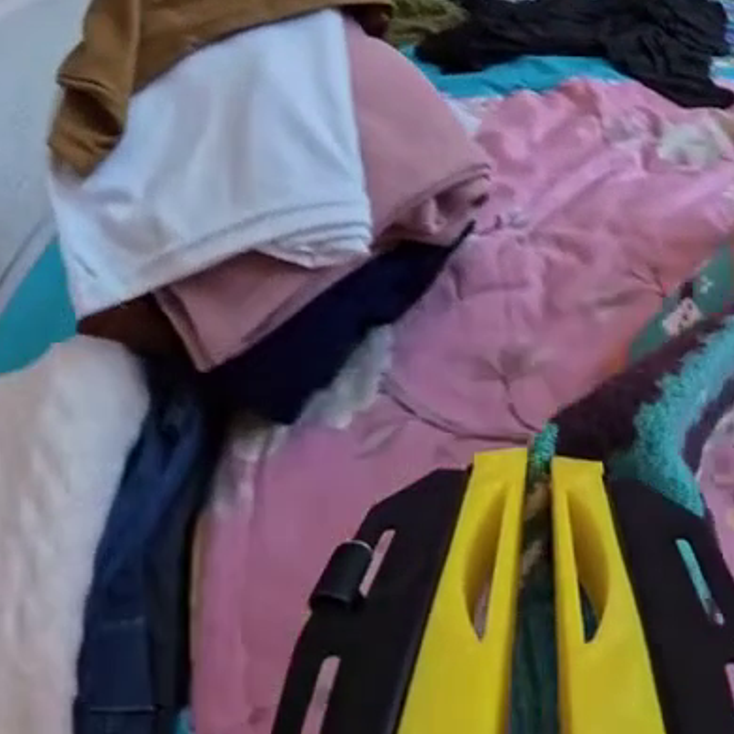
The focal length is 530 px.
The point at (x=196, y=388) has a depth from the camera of 41 cm.
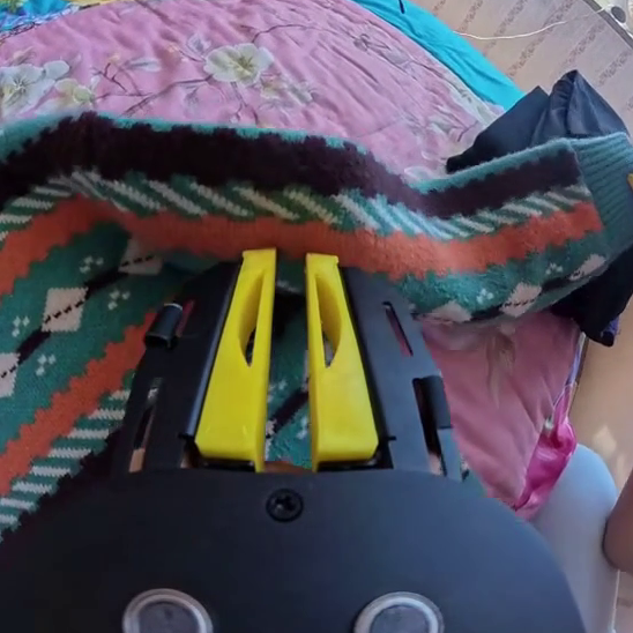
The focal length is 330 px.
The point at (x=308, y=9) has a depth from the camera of 39 cm.
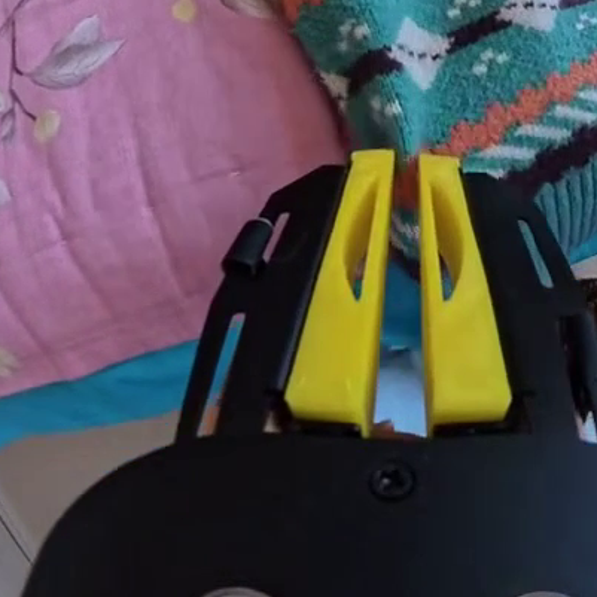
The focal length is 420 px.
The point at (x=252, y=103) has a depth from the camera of 19 cm.
